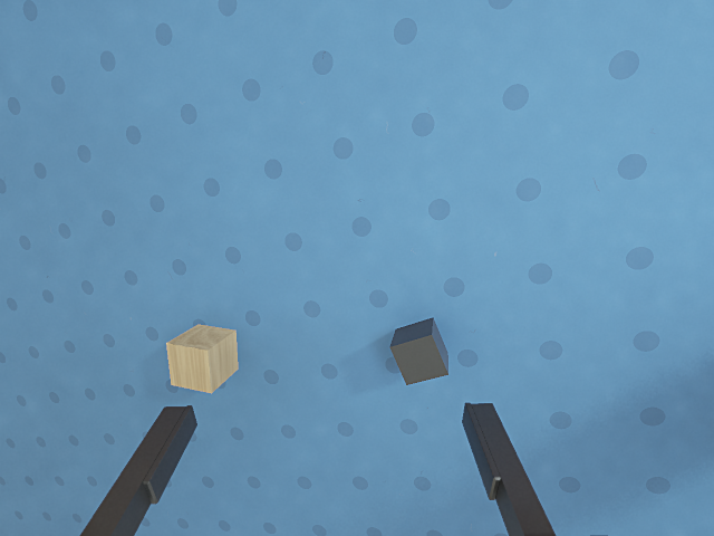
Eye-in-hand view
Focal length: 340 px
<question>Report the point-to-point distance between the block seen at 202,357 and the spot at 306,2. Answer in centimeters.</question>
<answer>About 27.3 cm</answer>
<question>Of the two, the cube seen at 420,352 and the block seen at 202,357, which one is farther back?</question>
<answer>The block</answer>
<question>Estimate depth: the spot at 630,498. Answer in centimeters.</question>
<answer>About 25.9 cm</answer>
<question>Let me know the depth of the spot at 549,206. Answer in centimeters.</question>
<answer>About 22.4 cm</answer>
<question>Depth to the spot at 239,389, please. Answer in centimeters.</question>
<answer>About 32.7 cm</answer>
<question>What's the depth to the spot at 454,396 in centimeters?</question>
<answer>About 27.4 cm</answer>
